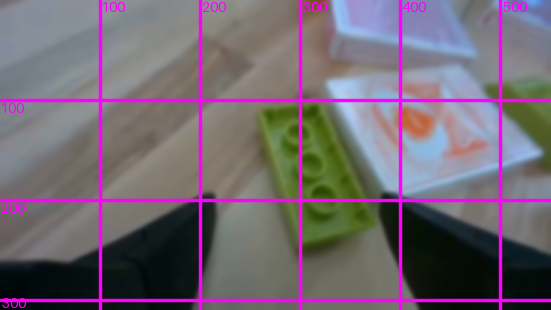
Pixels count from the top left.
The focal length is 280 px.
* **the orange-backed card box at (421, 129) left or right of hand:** right
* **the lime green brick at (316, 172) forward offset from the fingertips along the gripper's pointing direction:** 14 millimetres
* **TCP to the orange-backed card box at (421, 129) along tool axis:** 31 millimetres
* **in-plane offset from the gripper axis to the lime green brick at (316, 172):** 7 millimetres to the right and 9 millimetres up
